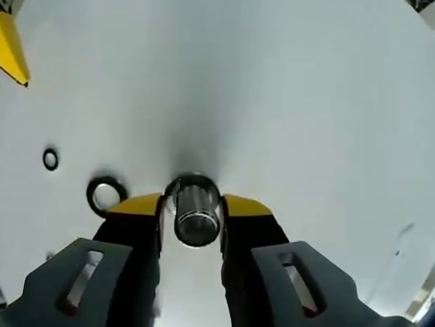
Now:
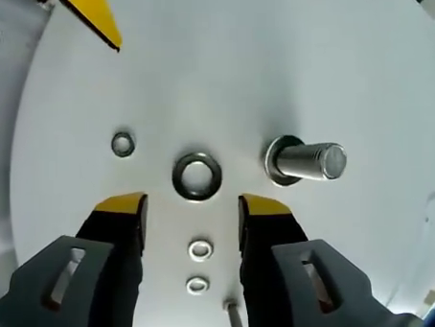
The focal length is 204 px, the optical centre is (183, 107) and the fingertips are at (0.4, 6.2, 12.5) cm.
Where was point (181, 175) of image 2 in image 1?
[93, 194]
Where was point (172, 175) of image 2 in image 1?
[87, 193]
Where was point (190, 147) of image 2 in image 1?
[102, 168]
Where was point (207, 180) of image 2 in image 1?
[115, 201]
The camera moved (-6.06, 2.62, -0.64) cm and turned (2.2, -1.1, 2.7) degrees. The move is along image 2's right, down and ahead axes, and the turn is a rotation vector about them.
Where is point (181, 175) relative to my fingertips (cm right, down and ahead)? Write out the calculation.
Match in image 1: (93, 194)
Lens distortion: too large to triangulate
Depth ~ 14.0 cm
Right of the camera ~ -0.1 cm
Down from the camera ~ 4.9 cm
From the fingertips = (right, down, depth) - fingertips = (-0.1, 4.9, 14.0) - (0.4, 6.2, 12.5) = (-0.5, -1.3, 1.5) cm
Would the fingertips close on that exact spot? maybe
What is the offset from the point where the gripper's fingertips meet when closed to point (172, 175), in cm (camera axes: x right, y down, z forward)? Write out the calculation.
Match in image 1: (87, 193)
Lens distortion: too large to triangulate
Depth ~ 14.0 cm
Right of the camera ~ -0.7 cm
Down from the camera ~ 4.9 cm
From the fingertips = (right, down, depth) - fingertips = (-0.7, 4.9, 14.0) - (0.4, 6.2, 12.5) = (-1.1, -1.3, 1.5) cm
Would the fingertips close on that exact spot? maybe
